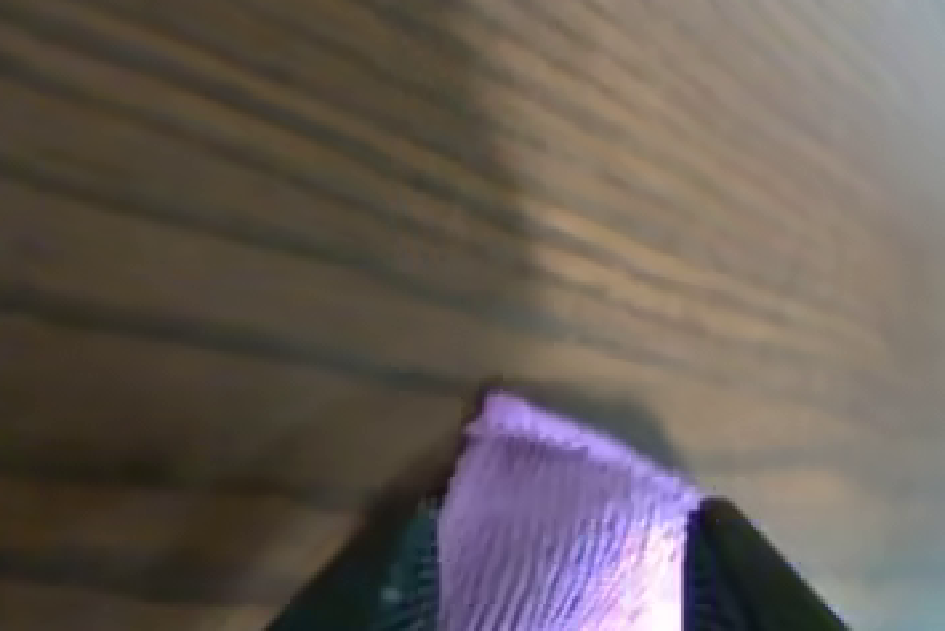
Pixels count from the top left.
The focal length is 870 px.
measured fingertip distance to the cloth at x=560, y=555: 0.037 meters
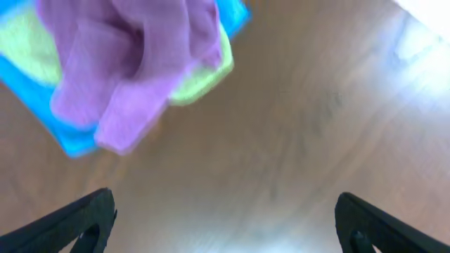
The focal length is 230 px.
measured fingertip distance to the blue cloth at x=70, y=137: 0.273 meters
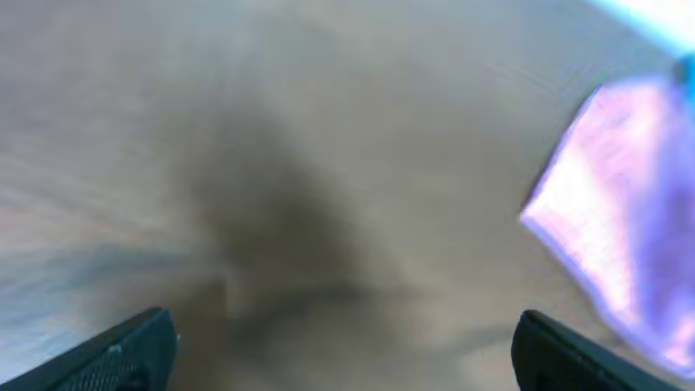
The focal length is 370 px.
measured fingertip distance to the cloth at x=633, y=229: 0.363 meters
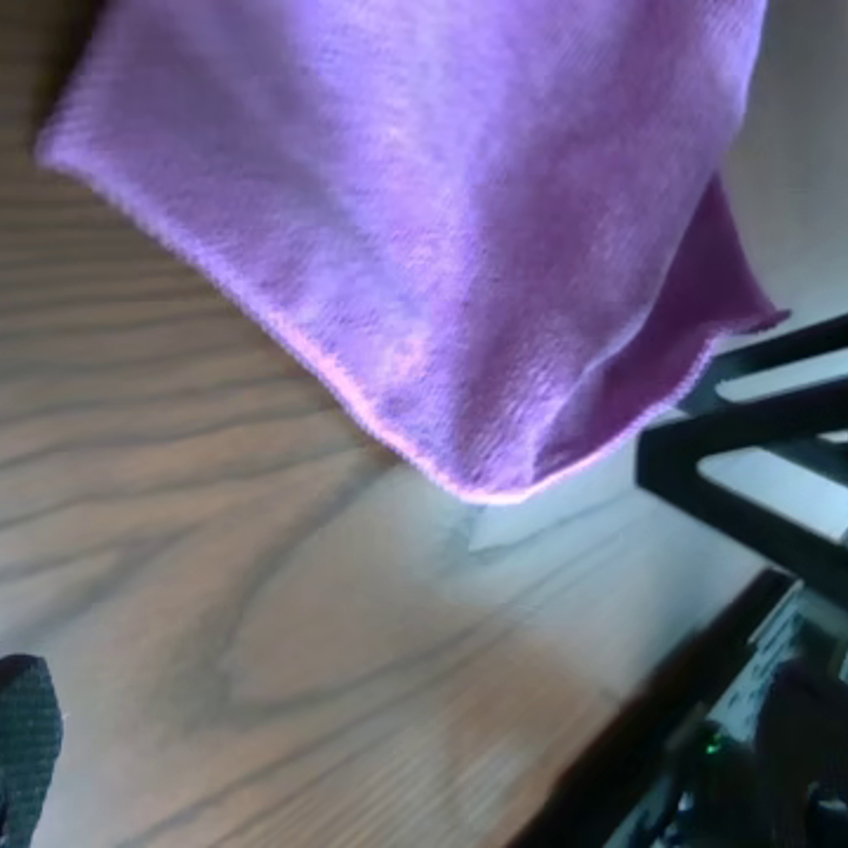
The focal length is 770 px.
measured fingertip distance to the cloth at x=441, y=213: 0.131 meters
